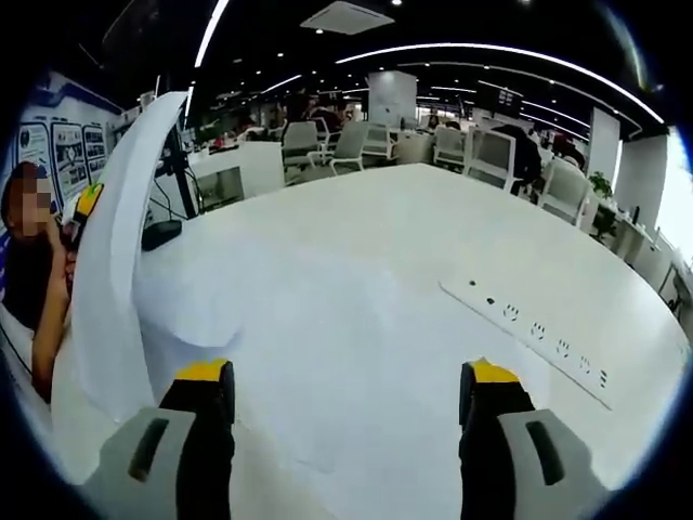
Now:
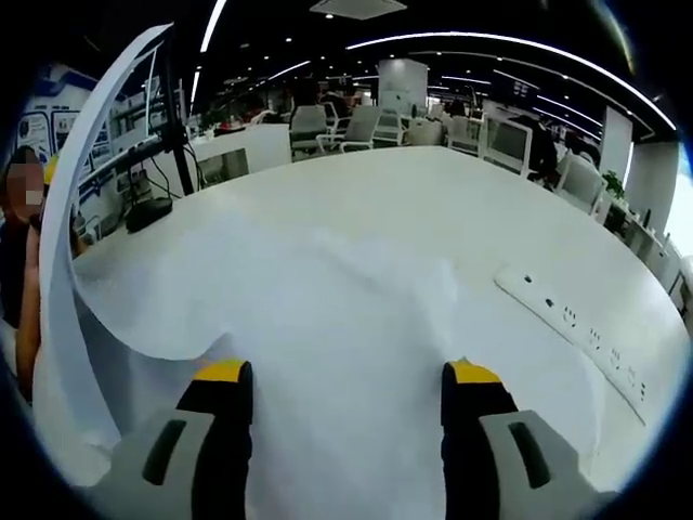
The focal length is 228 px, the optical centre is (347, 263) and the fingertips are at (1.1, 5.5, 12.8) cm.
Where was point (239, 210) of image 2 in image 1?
[241, 233]
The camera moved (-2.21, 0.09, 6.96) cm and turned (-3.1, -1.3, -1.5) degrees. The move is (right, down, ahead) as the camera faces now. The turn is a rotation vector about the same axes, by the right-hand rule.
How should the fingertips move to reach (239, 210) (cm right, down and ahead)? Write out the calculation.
Same point in image 1: (241, 233)
Lens distortion: small
Without the rotation = (241, 233) rotated by (3.1, 1.3, 1.5) degrees = (247, 218)
Disparity in x = 247 - 239 = 8 px, too small to triangulate
Depth ≈ 28.7 cm
Right of the camera ≈ -14.9 cm
Down from the camera ≈ -7.3 cm
From the fingertips = (right, down, depth) - fingertips = (-14.9, -7.3, 28.7) - (1.1, 5.5, 12.8) = (-16.0, -12.8, 15.9) cm
Would the fingertips close on that exact spot? no
